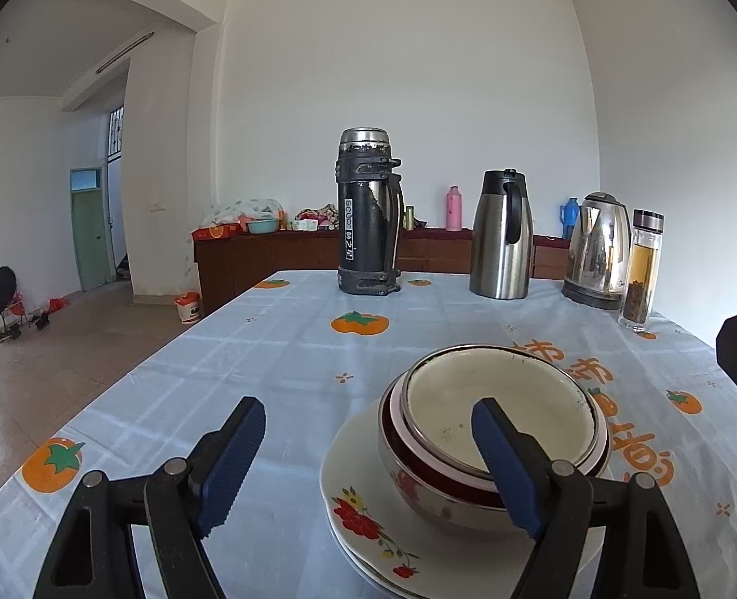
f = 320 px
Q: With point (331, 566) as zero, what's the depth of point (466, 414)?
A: 0.06 meters.
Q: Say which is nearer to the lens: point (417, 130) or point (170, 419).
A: Point (170, 419).
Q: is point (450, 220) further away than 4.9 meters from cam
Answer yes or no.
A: No.
